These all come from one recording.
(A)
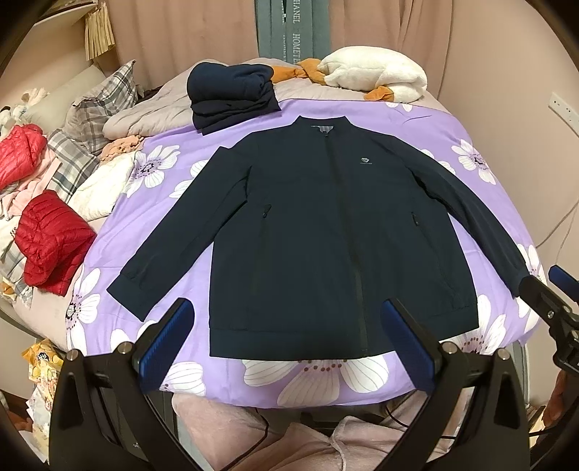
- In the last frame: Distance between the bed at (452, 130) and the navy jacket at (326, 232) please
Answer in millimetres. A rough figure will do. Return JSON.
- {"answer_mm": 748}
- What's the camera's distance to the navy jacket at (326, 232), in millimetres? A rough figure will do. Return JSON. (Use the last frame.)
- {"answer_mm": 414}
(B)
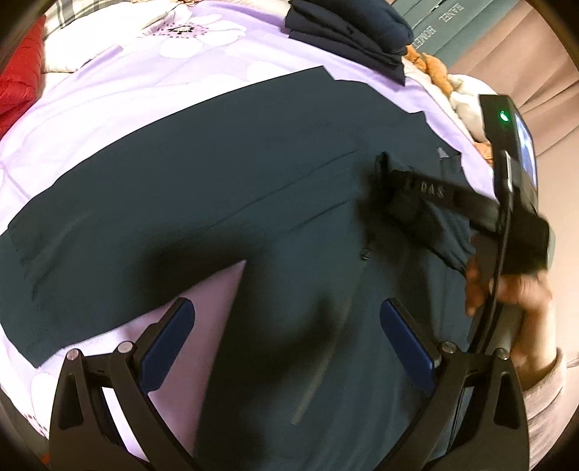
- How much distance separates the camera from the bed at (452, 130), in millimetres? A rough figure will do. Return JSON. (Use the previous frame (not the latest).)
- {"answer_mm": 637}
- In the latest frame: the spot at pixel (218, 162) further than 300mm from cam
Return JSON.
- {"answer": false}
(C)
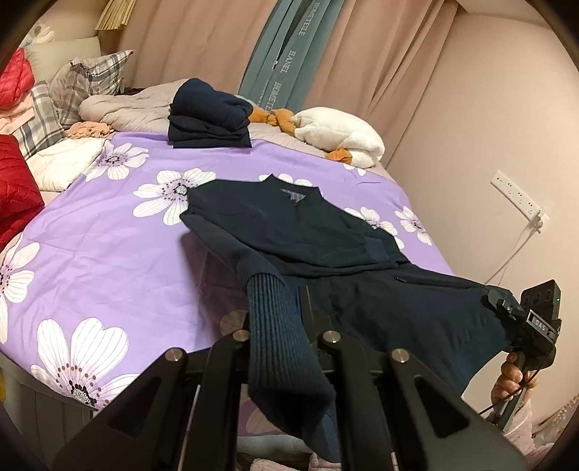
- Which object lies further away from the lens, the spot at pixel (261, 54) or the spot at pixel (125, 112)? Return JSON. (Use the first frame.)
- {"answer": "spot at pixel (261, 54)"}
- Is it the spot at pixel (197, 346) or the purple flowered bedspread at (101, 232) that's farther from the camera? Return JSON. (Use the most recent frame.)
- {"answer": "purple flowered bedspread at (101, 232)"}
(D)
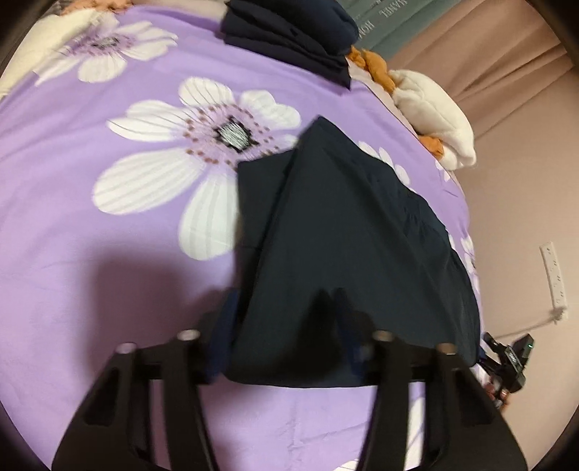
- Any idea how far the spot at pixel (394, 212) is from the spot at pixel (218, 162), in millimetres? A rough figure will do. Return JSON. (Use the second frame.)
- {"answer_mm": 191}
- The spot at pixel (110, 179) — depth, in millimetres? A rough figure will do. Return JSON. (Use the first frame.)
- {"answer_mm": 515}
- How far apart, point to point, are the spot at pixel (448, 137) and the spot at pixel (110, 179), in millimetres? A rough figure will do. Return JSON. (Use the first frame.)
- {"answer_mm": 1207}
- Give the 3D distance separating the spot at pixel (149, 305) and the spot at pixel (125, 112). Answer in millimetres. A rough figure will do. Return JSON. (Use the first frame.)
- {"answer_mm": 928}
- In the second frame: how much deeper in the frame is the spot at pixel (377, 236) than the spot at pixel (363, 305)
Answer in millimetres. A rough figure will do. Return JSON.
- {"answer_mm": 33}
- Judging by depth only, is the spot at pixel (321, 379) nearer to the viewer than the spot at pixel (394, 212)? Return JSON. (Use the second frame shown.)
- {"answer": true}
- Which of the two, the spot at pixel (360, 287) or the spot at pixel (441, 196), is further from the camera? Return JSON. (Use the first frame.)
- {"answer": "spot at pixel (441, 196)"}
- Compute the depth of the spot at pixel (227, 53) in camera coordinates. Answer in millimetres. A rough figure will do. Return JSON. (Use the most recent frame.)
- {"answer_mm": 264}
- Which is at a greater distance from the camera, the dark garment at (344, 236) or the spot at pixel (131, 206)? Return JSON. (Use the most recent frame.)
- {"answer": "dark garment at (344, 236)"}
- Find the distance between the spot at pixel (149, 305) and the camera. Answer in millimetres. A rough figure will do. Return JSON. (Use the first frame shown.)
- {"answer_mm": 335}
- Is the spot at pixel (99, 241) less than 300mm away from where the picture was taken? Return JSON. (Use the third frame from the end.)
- {"answer": true}
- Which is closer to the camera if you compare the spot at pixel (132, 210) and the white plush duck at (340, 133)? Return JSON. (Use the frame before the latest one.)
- {"answer": "spot at pixel (132, 210)"}
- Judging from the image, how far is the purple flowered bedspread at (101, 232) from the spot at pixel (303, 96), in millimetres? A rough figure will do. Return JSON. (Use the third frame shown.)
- {"answer_mm": 1427}
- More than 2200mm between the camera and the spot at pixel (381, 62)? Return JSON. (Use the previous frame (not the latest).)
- {"answer": false}
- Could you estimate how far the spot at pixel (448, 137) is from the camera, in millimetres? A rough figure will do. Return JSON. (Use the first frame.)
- {"answer_mm": 636}
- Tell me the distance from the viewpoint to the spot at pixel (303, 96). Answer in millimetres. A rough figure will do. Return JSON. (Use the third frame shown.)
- {"answer_mm": 1292}
